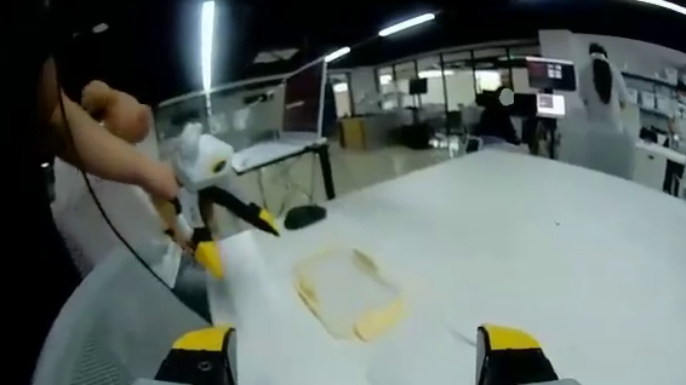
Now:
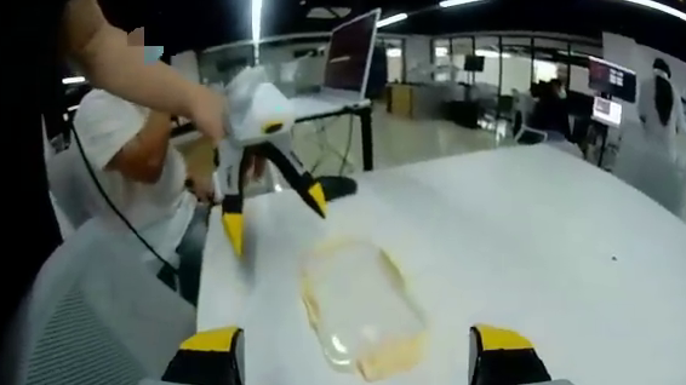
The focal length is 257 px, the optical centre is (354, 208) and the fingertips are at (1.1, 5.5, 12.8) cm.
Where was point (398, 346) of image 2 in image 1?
[384, 313]
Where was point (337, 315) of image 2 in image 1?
[331, 301]
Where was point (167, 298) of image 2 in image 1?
[190, 320]
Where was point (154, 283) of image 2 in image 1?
[175, 309]
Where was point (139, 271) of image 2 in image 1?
[161, 297]
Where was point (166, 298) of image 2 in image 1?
[189, 320]
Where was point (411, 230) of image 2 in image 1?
[379, 235]
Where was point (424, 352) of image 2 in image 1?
[404, 313]
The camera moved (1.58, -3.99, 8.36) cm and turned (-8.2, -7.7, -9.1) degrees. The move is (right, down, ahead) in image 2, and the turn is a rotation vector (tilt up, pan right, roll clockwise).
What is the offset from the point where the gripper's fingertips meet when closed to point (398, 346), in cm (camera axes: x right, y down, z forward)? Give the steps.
In image 1: (384, 313)
Lens distortion: too large to triangulate
Estimated depth ≈ 21.7 cm
Right of the camera ≈ 4.2 cm
Down from the camera ≈ 13.2 cm
From the fingertips = (right, down, depth) − fingertips = (4.2, 13.2, 21.7) − (1.1, 5.5, 12.8) = (3.1, 7.7, 8.9) cm
Would the fingertips close on that exact spot? no
